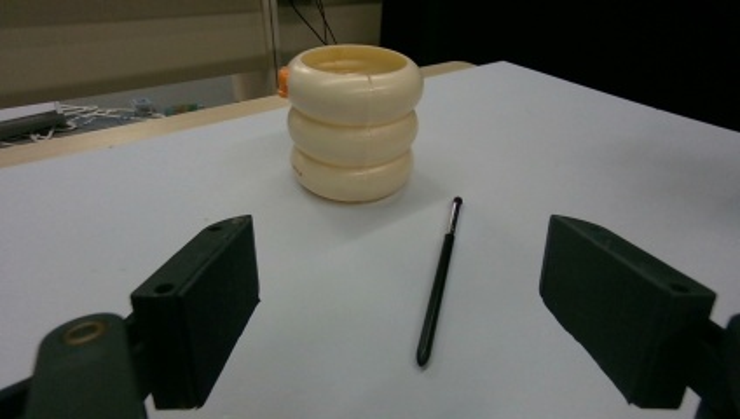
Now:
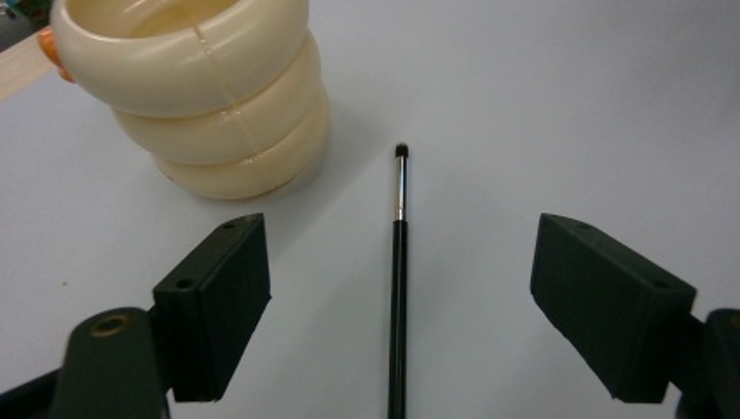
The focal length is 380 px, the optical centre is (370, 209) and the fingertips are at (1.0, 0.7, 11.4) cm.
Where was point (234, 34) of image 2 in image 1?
[386, 85]
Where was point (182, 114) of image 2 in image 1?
[338, 121]
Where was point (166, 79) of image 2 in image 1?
[341, 96]
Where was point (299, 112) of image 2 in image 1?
[399, 150]
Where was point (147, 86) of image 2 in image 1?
[329, 97]
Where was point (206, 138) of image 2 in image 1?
[343, 143]
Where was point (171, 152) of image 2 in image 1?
[313, 148]
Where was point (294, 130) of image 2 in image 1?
[392, 162]
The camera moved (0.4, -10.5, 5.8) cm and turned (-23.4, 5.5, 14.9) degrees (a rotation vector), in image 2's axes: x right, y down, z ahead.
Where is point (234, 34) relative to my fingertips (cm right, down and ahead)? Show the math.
Same point in image 1: (386, 85)
Lens distortion: small
Without the rotation = (386, 85) rotated by (23.4, -5.5, -14.9) degrees = (283, -121)
Shift in y = -121 - 34 = -155 px
Pixels from centre = -121 - 209 = -330 px
Depth = (focal length · move down - pixels from centre · move ahead) / shift = (380 · (-10.5) - (-330) · 5.8) / (-155) = (-3990 - (-1914)) / (-155) = -2076 / (-155) = 13.4 cm
Right of the camera = (x - centre x) · depth / focal length = (234 - 370) · 13.4 / 380 = -4.8 cm
Down from the camera = (y - centre y) · depth / focal length = (34 - 209) · 13.4 / 380 = -6.2 cm
From the fingertips = (right, down, depth) - fingertips = (-4.8, -6.2, 13.4) - (1.0, 0.7, 11.4) = (-5.8, -6.9, 2.0) cm
Between the fingers? no
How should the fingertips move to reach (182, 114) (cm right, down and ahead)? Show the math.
Same point in image 1: (338, 121)
Lens distortion: small
Without the rotation = (338, 121) rotated by (23.4, -5.5, -14.9) degrees = (240, -53)
Shift in y = -53 - 114 = -167 px
Pixels from centre = -53 - 209 = -262 px
Depth = (focal length · move down - pixels from centre · move ahead) / shift = (380 · (-10.5) - (-262) · 5.8) / (-167) = (-3990 - (-1519.6)) / (-167) = -2470.4 / (-167) = 14.8 cm
Right of the camera = (x - centre x) · depth / focal length = (182 - 370) · 14.8 / 380 = -7.3 cm
Down from the camera = (y - centre y) · depth / focal length = (114 - 209) · 14.8 / 380 = -3.7 cm
From the fingertips = (right, down, depth) - fingertips = (-7.3, -3.7, 14.8) - (1.0, 0.7, 11.4) = (-8.3, -4.4, 3.4) cm
Between the fingers? no
